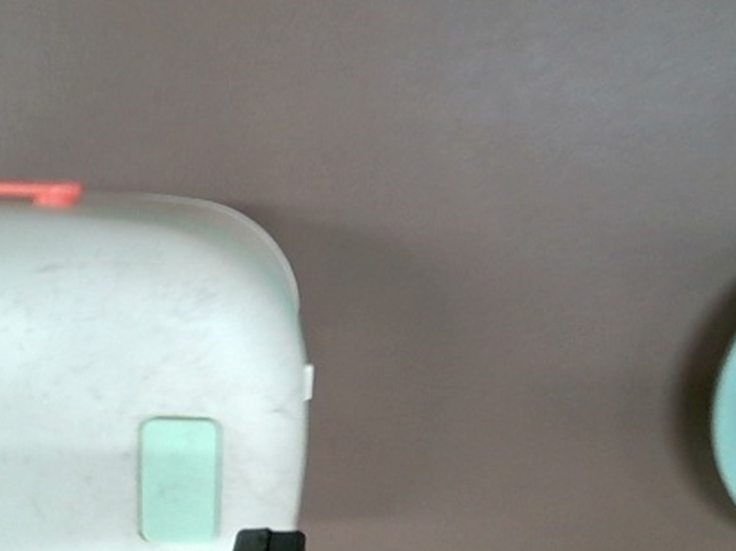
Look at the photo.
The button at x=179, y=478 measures 2.5 cm across.
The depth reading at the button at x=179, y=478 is 21.7 cm.
